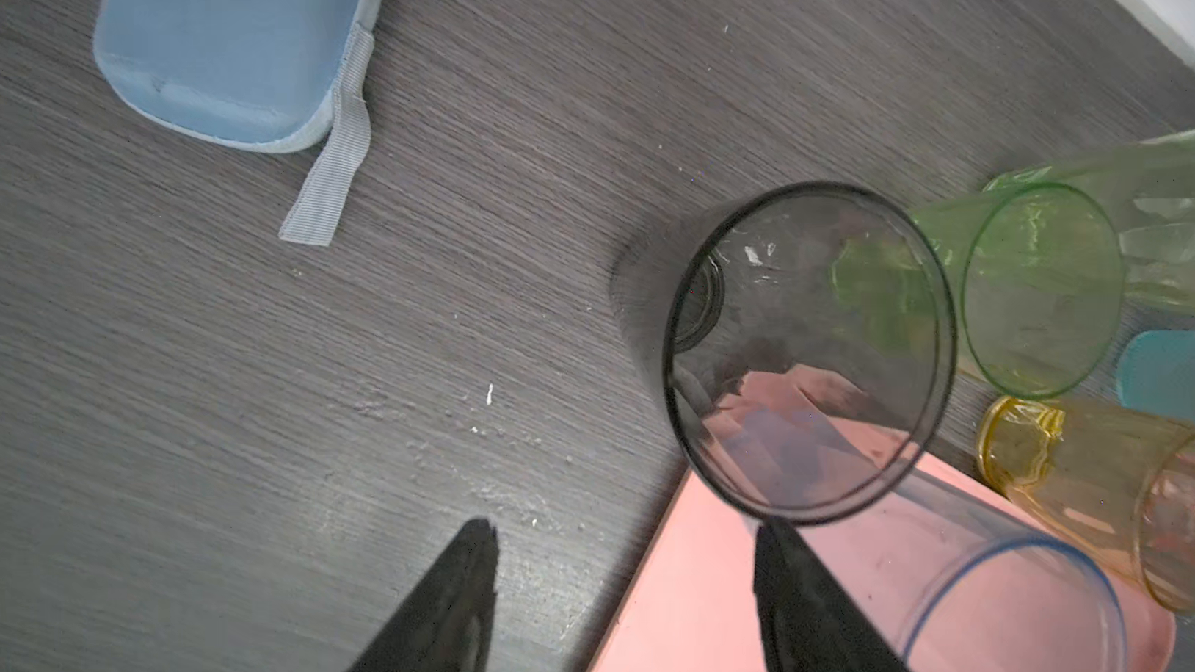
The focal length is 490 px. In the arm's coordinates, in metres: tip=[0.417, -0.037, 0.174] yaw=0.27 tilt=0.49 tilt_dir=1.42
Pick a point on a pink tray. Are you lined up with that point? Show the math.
Pink tray: pixel (680, 662)
Going straight down, the gripper lands at: (548, 367)
Offset right in the picture: about 0.072 m
Offset up in the picture: about -0.158 m
Picture right, in the arm's axes = (cos(yaw), sin(yaw)) = (cos(0.27), sin(0.27)) = (0.964, 0.267)
Picture up, in the arm's axes = (-sin(yaw), cos(yaw)) = (-0.267, 0.964)
Move = offset right * picture right + offset up * picture up = 0.072 * (0.964, 0.267) + (-0.158) * (-0.267, 0.964) = (0.112, -0.133) m
Target = tip + move = (0.417, -0.037) + (0.112, -0.133) = (0.529, -0.170) m
Length of the move = sqrt(0.112^2 + (-0.133)^2) = 0.174 m
Lined up (within 0.02 m)? 0.174 >= 0.02, so no
